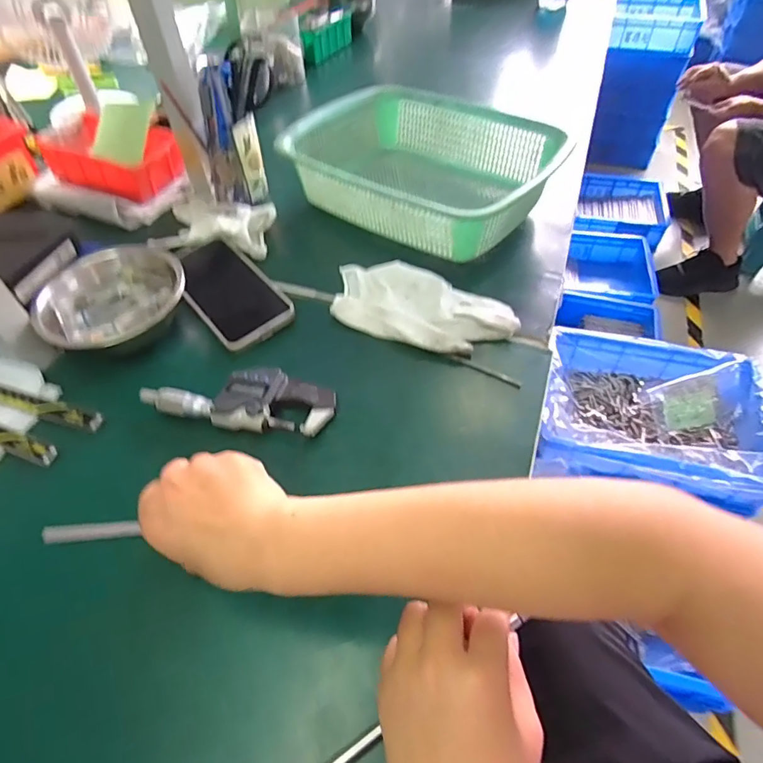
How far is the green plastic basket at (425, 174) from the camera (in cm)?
56.1
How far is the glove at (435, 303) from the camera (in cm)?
46.6
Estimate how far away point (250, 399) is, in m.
0.397
